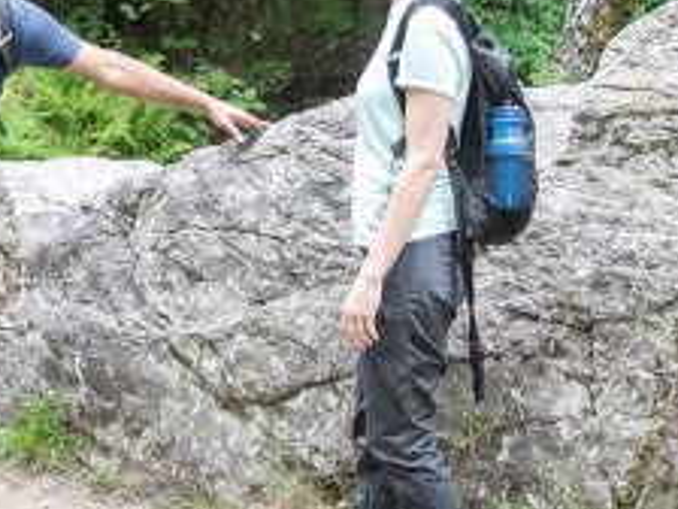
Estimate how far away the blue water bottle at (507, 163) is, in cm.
448.8
